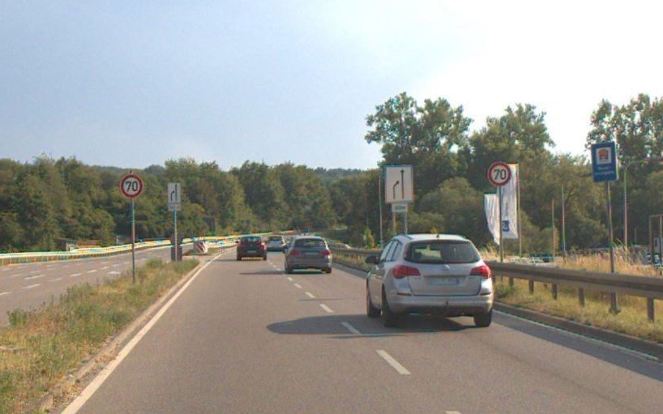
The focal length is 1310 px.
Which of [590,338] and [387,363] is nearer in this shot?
[387,363]

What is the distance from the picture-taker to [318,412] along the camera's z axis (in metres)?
11.4

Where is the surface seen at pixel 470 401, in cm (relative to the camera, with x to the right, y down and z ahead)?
(129, 172, 1219)

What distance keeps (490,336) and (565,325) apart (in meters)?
2.73

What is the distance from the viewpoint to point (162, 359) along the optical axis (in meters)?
16.1

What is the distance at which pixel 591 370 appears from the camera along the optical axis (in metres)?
15.0

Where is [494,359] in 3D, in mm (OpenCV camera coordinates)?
(2008, 1797, 16244)

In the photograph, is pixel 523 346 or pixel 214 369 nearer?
pixel 214 369

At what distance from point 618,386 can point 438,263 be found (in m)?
7.27

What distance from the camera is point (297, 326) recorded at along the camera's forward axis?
2219 centimetres

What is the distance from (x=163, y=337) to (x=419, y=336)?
12.7 feet

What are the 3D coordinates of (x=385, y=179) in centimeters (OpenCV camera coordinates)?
(244, -117, 5939)

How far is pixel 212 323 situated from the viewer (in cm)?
2269

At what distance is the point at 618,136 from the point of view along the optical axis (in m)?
22.2

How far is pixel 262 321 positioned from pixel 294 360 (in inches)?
292

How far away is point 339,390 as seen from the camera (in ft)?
43.3

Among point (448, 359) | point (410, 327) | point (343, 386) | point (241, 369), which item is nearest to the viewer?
point (343, 386)

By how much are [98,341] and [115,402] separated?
13.6ft

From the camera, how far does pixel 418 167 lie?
5926 centimetres

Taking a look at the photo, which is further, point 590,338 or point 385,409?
point 590,338

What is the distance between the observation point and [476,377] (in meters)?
14.2

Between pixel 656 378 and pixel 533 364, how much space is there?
1.70 metres

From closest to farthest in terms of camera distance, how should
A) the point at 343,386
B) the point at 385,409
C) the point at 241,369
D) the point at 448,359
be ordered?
the point at 385,409
the point at 343,386
the point at 241,369
the point at 448,359
